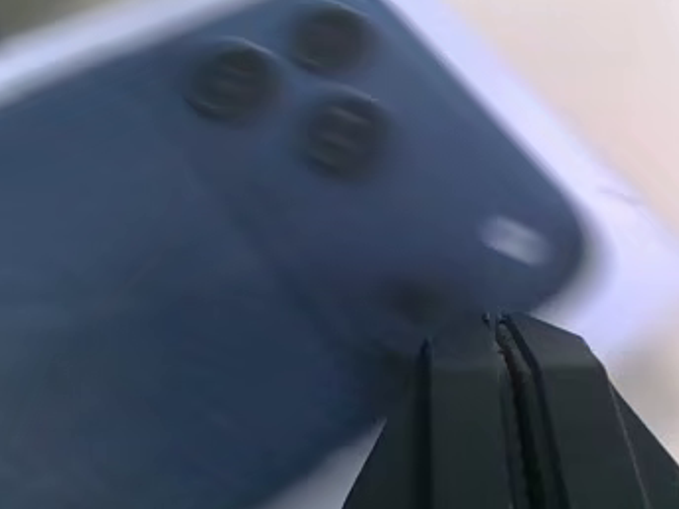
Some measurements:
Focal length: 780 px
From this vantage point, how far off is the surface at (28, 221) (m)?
about 0.108 m
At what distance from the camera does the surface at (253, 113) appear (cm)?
about 12.1 cm
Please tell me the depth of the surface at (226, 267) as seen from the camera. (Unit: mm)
about 106 mm
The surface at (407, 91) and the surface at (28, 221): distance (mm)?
about 58 mm
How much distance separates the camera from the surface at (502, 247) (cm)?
about 11.1 cm
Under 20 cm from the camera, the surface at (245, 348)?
yes
